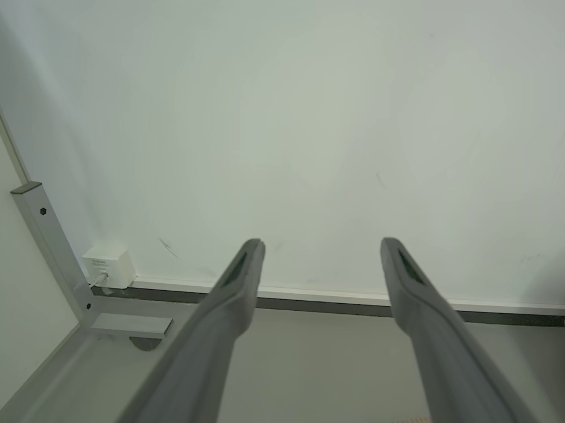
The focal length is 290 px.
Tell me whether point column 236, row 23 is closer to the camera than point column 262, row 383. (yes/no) yes
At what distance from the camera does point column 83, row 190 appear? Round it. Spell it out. sixty-seven centimetres
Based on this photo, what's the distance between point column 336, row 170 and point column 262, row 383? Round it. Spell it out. forty-six centimetres
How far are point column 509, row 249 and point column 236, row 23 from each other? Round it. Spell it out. seventy centimetres
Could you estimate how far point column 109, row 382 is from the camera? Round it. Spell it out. fifty-nine centimetres
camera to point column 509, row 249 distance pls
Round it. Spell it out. fifty-seven centimetres
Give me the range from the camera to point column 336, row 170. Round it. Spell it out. fifty-five centimetres
